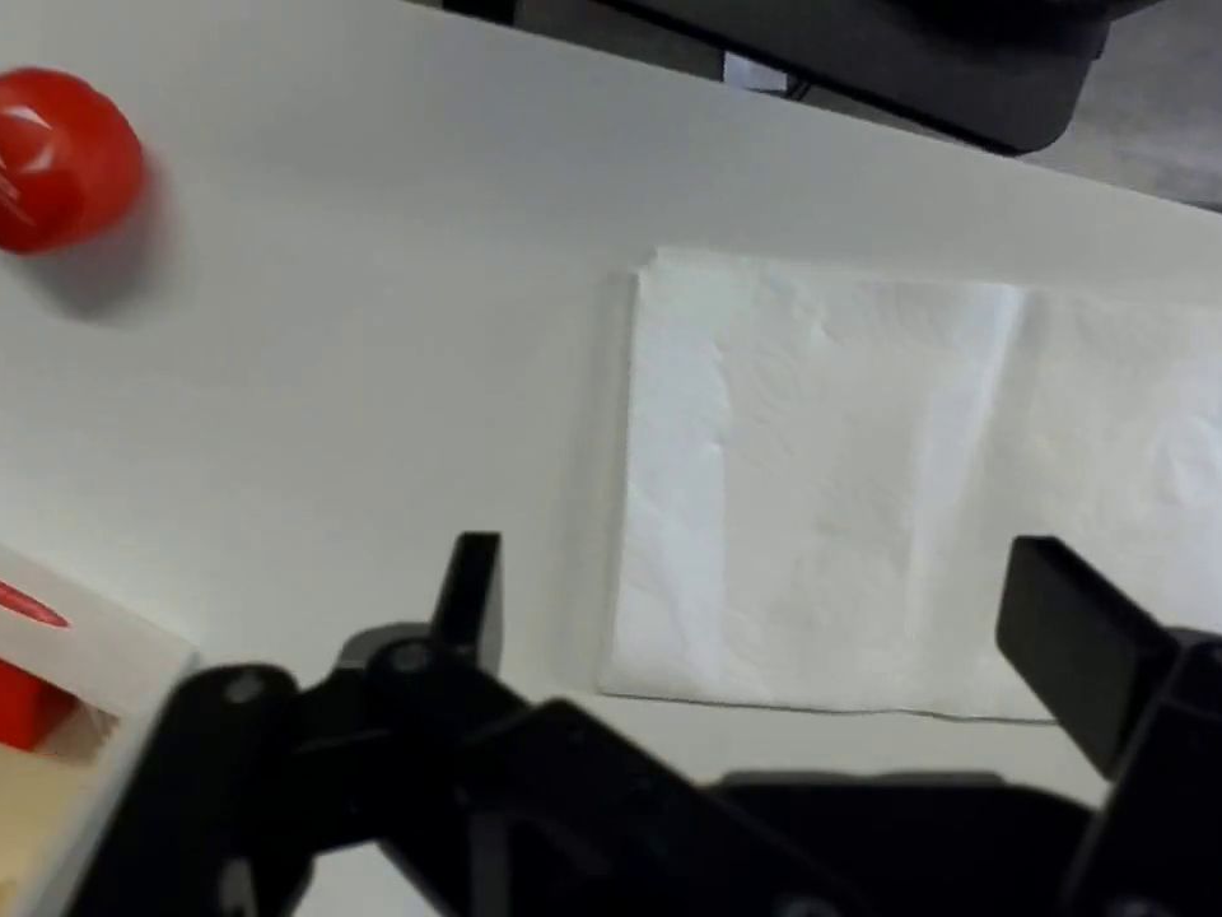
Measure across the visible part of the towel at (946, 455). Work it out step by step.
True size ≈ 18.2 cm
Opposite edges: (919, 712), (965, 283)
Apparent size = sqrt((965 - 919)^2 + (712 - 283)^2) = 431 px
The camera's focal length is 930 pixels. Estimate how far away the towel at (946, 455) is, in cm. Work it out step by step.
Distance from the camera = focal length * true size / apparent size = 930 * 18.2 / 431 = 39.3 cm
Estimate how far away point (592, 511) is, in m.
0.375
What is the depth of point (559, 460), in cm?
37.0
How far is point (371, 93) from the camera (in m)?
0.342
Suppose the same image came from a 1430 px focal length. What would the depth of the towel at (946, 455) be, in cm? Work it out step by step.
Distance from the camera = focal length * true size / apparent size = 1430 * 18.2 / 431 = 60.4 cm
